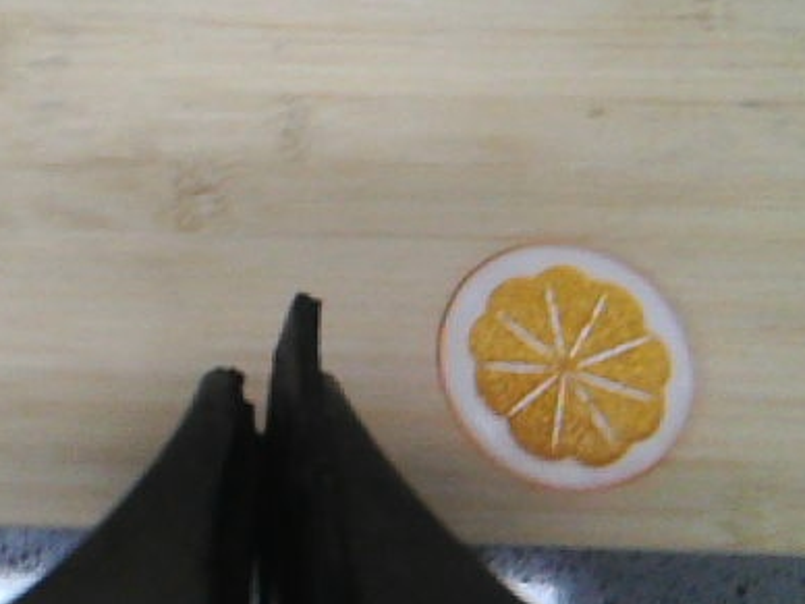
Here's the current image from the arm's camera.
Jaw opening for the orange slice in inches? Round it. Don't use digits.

Two inches

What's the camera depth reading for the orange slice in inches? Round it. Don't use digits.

Nine inches

